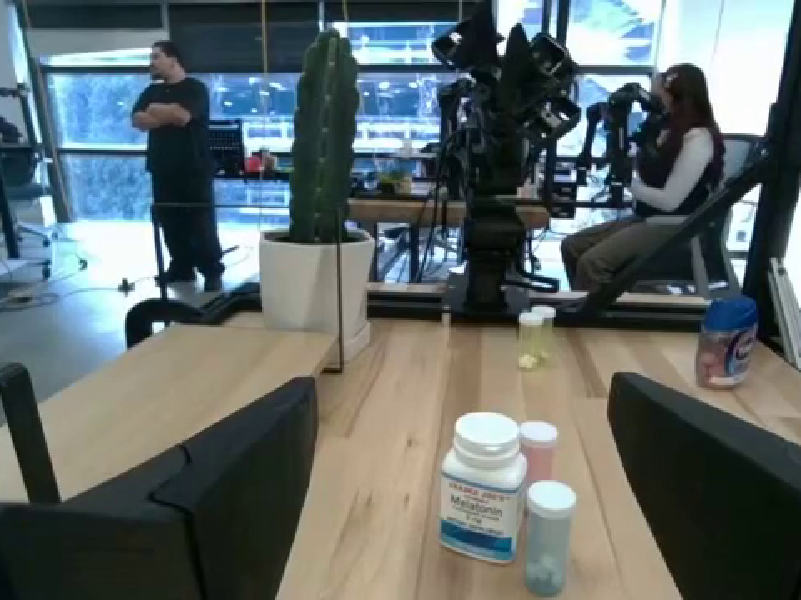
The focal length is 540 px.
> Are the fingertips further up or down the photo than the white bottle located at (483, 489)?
up
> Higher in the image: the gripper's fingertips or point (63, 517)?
the gripper's fingertips
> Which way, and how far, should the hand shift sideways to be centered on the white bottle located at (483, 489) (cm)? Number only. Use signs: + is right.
3.0
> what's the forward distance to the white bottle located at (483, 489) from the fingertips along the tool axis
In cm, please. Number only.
16.3
